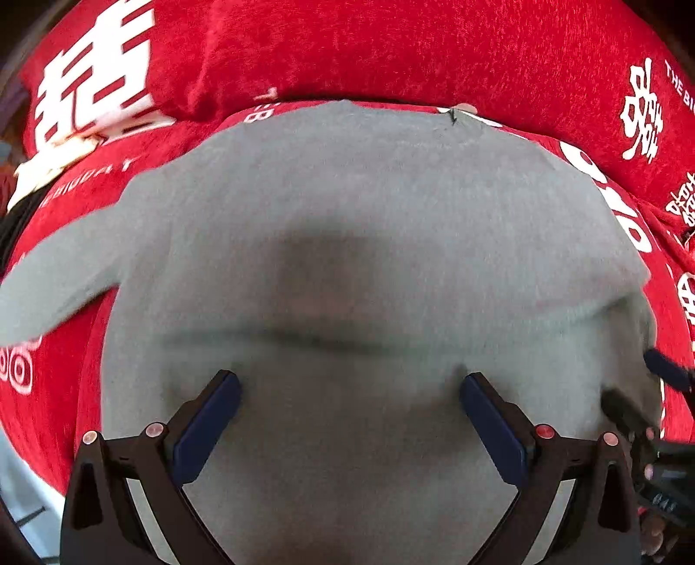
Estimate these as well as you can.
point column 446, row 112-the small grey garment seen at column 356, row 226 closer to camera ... small grey garment seen at column 356, row 226
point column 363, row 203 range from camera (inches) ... 5.5
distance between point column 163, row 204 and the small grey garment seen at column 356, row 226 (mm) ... 139
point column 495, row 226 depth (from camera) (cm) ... 13.9
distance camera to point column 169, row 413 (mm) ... 96
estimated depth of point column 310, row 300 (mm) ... 118
